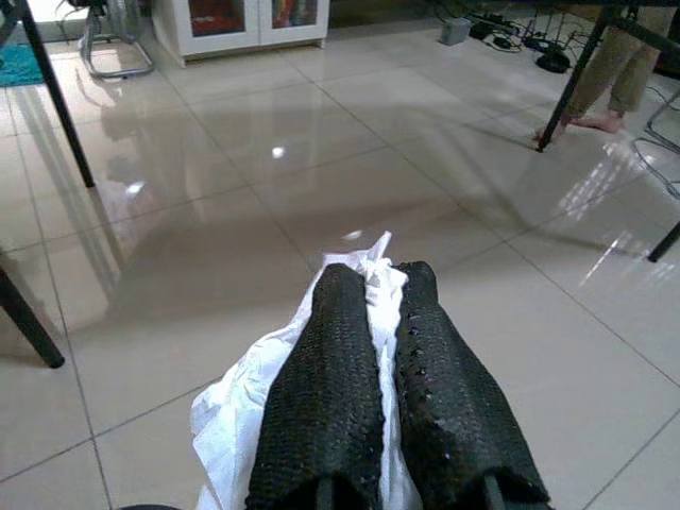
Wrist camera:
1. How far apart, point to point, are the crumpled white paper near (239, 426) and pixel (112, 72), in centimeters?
Just about 184.9 cm.
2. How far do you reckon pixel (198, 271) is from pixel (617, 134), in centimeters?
roughly 171.9 cm
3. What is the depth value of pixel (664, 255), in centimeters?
I'd estimate 123.4 cm.
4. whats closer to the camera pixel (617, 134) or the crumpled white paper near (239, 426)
The crumpled white paper near (239, 426) is closer to the camera.
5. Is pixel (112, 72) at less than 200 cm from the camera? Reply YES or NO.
YES
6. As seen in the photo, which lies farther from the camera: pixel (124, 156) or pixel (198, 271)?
That's pixel (124, 156).
